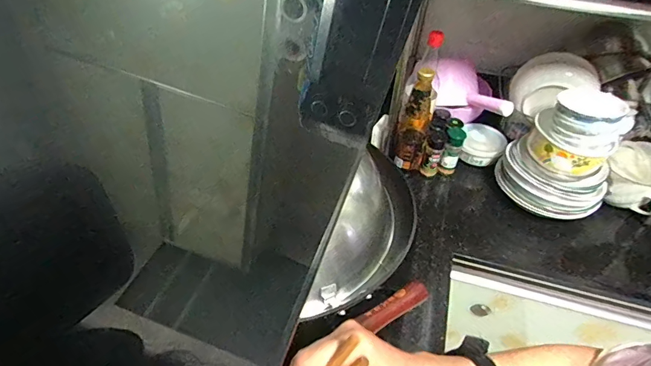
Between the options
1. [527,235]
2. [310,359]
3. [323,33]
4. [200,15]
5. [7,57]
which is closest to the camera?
[310,359]

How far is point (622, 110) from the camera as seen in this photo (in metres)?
0.79

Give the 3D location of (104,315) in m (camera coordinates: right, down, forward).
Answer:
(-0.712, 0.427, 1.328)

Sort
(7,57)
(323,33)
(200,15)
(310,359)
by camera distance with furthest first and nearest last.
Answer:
1. (7,57)
2. (200,15)
3. (323,33)
4. (310,359)

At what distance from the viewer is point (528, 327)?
0.88 metres

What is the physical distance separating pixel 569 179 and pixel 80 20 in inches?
45.88

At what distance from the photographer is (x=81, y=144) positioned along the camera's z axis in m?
1.23

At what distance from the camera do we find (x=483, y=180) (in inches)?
37.83

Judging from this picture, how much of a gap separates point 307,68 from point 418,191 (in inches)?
14.17

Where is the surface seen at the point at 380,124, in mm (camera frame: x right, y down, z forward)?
(128, -137, 965)

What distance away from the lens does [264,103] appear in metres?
1.03

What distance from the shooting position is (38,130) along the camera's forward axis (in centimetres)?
119.1

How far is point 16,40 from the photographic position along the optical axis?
104.4cm

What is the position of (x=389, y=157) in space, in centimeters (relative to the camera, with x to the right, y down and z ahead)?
(14.3, -5.6, 91.6)

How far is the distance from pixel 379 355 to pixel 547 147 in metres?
0.64

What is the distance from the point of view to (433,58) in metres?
0.92

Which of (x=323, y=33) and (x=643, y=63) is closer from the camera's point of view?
(x=323, y=33)

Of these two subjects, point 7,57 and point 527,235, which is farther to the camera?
point 7,57

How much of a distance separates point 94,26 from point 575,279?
3.960 ft

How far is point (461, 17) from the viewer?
3.898ft

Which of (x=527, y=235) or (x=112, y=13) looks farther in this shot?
(x=112, y=13)

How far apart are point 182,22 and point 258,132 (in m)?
0.32

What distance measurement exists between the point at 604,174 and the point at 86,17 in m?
1.23
